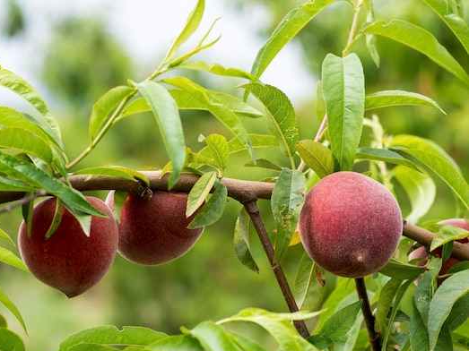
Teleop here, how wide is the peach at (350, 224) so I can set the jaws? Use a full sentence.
Side to side, the width of the peach at (350, 224) is about 6.8 centimetres.
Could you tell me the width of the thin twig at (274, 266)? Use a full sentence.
The estimated width of the thin twig at (274, 266) is 0.5 centimetres.
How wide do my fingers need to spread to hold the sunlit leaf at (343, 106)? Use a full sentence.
In reality, the sunlit leaf at (343, 106) is 2.5 centimetres wide.
